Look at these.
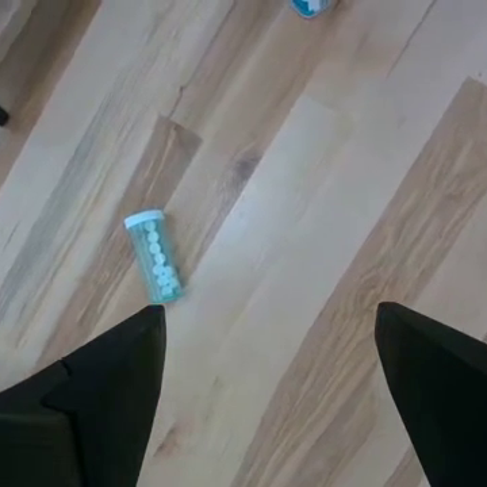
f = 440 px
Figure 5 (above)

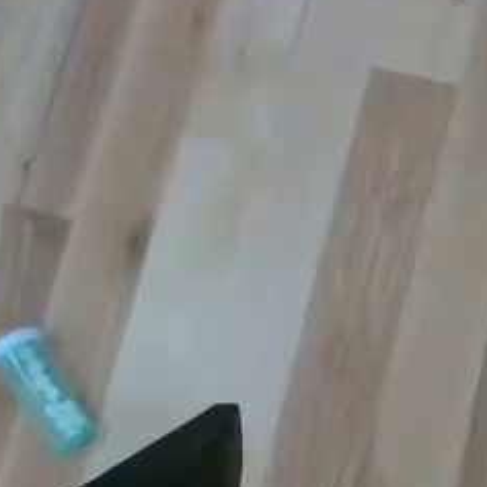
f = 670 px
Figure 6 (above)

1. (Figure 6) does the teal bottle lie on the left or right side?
left
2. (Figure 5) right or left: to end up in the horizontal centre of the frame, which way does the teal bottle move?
right
